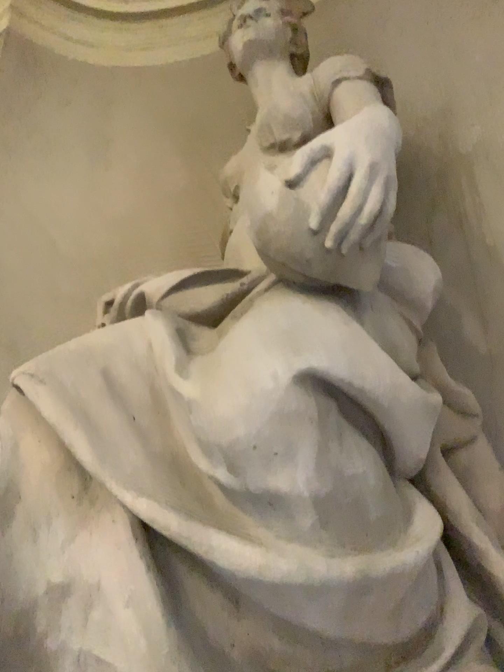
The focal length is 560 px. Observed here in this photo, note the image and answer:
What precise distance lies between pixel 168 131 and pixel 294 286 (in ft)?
7.89

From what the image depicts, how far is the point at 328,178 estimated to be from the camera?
121cm

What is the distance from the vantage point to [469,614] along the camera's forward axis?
1328 mm

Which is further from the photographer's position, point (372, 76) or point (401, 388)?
point (372, 76)

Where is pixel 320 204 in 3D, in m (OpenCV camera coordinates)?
(0.14, -0.27, 1.20)

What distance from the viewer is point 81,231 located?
315 centimetres

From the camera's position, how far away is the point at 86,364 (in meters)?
1.36

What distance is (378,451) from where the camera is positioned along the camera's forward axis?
135cm

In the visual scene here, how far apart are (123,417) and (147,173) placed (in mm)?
2356

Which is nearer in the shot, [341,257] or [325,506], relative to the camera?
[325,506]

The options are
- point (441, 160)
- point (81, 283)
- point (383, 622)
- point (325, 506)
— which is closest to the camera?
point (325, 506)

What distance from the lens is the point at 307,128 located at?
2043 mm

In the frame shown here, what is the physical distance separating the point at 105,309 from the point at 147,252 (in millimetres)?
1036

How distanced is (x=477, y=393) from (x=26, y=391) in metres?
1.50

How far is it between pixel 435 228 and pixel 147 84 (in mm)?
2280

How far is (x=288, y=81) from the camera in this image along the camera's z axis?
2.26 metres

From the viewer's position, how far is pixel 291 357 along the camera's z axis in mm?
1134

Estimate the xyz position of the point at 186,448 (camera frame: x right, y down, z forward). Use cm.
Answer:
(-15, 26, 129)

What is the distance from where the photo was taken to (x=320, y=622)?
1153mm

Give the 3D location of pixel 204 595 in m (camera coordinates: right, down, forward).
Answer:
(-0.10, 0.57, 1.22)

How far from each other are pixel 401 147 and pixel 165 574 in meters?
2.08

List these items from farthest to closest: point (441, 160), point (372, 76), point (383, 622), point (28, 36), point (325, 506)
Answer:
1. point (28, 36)
2. point (441, 160)
3. point (372, 76)
4. point (383, 622)
5. point (325, 506)

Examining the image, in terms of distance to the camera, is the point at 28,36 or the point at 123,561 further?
the point at 28,36
